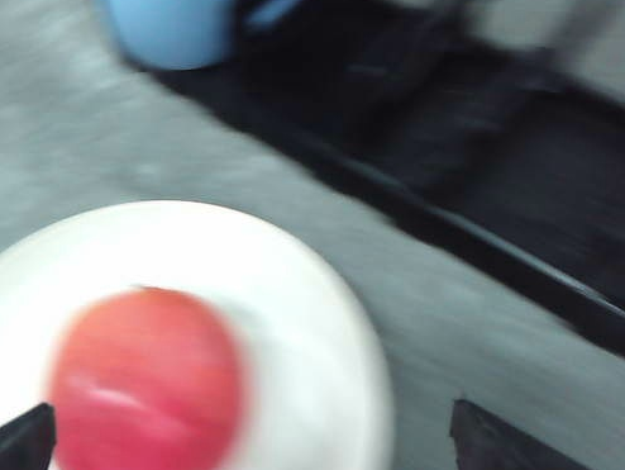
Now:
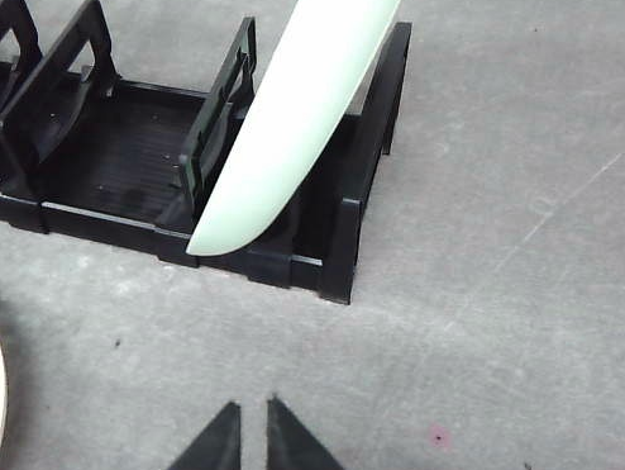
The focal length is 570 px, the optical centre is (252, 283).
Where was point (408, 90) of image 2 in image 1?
out of view
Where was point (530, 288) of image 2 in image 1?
out of view
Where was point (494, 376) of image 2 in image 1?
out of view
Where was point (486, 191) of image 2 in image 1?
out of view
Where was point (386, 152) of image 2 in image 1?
out of view
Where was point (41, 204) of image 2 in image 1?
[440, 212]
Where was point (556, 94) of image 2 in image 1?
out of view
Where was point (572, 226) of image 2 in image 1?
out of view
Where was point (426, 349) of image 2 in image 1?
out of view
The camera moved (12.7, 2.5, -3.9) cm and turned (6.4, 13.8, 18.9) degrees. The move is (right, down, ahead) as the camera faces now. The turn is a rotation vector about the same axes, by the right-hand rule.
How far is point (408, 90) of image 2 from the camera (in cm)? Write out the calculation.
Match in image 1: out of view, so can't triangulate
Estimated depth ≈ 37.0 cm
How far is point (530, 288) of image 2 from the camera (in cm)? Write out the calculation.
Match in image 1: out of view, so can't triangulate
Estimated depth ≈ 28.8 cm
